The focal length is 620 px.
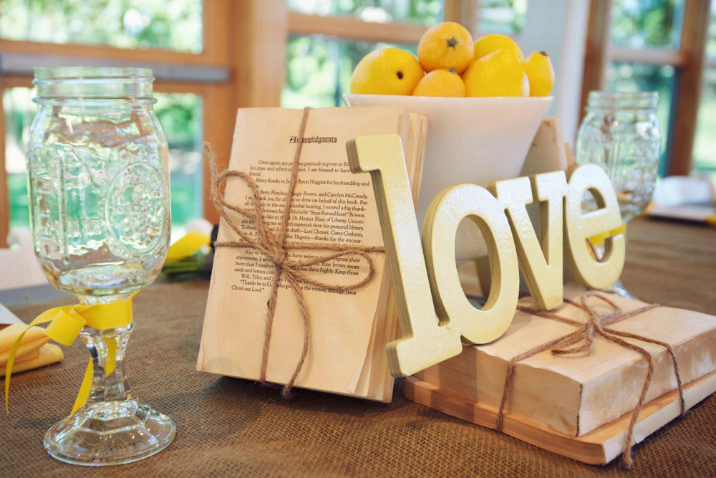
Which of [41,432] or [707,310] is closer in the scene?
[41,432]

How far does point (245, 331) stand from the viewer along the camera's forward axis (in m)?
0.66

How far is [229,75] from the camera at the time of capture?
7.14 feet

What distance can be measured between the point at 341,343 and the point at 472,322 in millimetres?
131

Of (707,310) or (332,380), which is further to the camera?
(707,310)

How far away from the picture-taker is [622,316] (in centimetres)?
72

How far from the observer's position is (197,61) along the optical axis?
2.12 meters

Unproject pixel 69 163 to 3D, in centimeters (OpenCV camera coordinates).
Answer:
(-23, -6, 50)

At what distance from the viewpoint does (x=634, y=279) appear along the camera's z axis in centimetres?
123

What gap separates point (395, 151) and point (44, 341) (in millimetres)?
448

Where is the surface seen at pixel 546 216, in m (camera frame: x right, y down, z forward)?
(0.23, -0.03, 0.75)

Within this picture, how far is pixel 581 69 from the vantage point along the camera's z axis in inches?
120

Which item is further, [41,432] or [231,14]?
[231,14]

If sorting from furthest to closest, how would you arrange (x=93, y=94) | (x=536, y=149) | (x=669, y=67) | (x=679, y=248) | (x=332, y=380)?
(x=669, y=67) > (x=679, y=248) > (x=536, y=149) > (x=332, y=380) > (x=93, y=94)

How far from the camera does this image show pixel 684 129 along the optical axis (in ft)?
12.7

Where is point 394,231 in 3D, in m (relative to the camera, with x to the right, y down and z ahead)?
(0.03, -0.01, 0.55)

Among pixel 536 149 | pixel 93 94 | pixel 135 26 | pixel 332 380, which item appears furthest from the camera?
pixel 135 26

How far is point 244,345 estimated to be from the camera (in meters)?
0.65

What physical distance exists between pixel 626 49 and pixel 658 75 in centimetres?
46

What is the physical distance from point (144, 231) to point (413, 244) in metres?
0.23

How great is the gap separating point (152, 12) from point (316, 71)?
0.64m

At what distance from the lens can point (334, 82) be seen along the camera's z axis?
2418 millimetres

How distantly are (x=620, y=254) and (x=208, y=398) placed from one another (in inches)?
23.3
